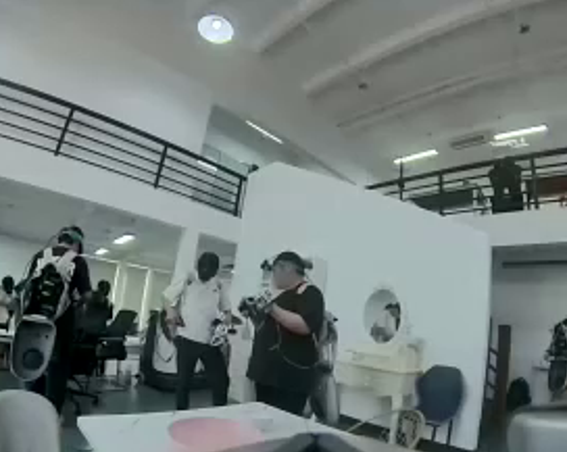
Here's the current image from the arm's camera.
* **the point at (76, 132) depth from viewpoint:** 4.1 meters
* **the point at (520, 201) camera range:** 3.9 meters
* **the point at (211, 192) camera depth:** 5.7 meters
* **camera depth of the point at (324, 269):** 3.7 meters
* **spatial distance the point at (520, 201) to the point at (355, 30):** 4.1 meters
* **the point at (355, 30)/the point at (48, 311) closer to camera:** the point at (48, 311)
